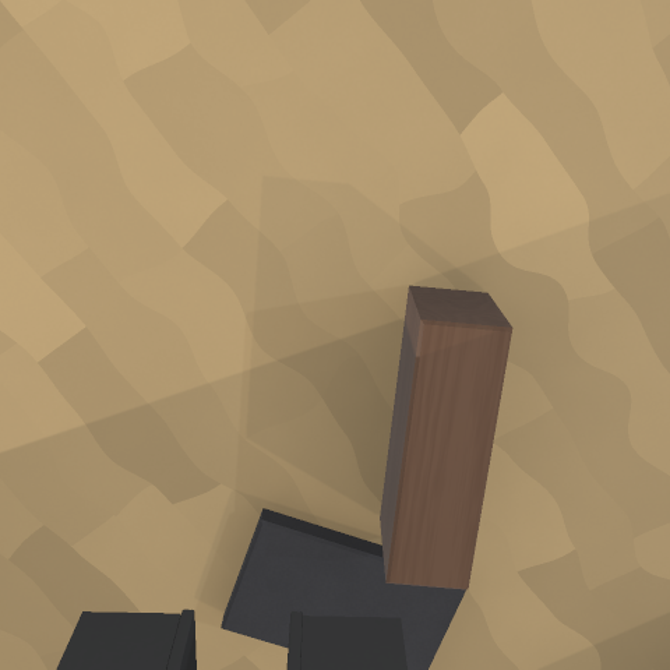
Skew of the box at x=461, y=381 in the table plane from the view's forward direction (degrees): 4
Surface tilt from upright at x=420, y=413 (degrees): 90
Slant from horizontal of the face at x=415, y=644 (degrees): 0
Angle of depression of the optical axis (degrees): 72
